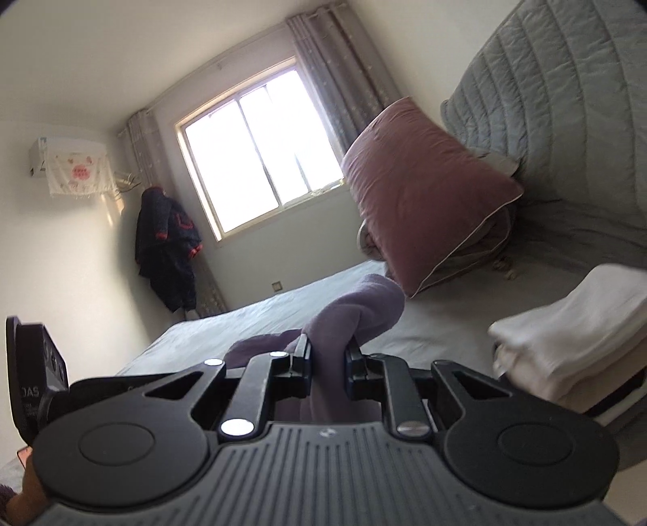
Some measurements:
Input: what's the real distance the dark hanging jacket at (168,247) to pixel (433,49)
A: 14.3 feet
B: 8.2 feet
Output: B
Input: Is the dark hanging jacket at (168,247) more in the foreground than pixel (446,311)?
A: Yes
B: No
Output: B
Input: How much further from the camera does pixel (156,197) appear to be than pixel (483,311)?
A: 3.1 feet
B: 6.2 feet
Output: B
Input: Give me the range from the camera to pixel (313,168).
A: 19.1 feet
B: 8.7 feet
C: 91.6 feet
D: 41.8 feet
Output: B
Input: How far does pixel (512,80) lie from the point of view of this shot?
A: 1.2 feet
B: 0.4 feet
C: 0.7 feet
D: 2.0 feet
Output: D
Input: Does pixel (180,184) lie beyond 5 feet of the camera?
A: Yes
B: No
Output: A
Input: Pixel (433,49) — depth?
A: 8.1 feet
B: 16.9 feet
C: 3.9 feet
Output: C
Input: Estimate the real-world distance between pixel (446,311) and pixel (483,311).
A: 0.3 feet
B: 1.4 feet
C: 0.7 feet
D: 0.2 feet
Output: A
